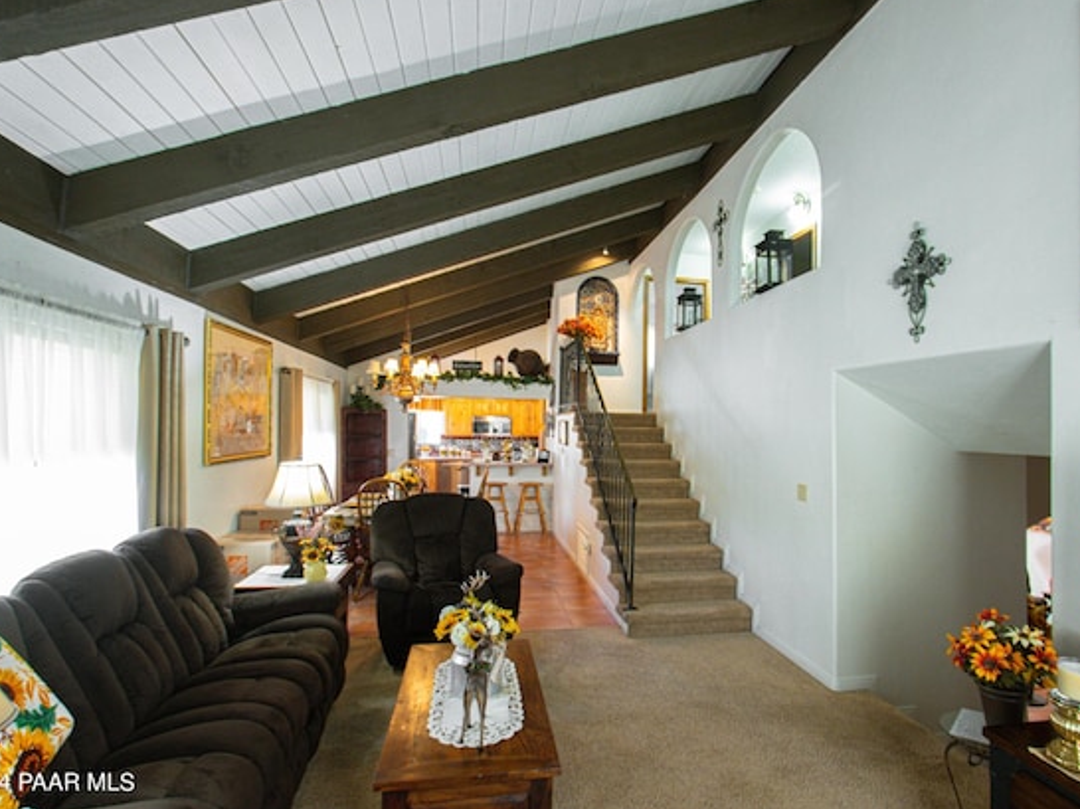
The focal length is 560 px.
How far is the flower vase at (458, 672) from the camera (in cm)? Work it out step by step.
Edge pixels: (462, 648), (452, 696)
Actual size ≈ 19.6 cm
Size in the image = √((462 − 452)² + (696 − 648)²) = 49 px
Depth = focal length × actual size / size in the image = 560 × 19.6 / 49 = 224.0 cm
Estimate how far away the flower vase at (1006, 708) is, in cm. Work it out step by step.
Edge pixels: (979, 700), (1029, 700)
Actual size ≈ 18.5 cm
Size in the image = 1029 − 979 = 50 px
Depth = focal length × actual size / size in the image = 560 × 18.5 / 50 = 207.2 cm
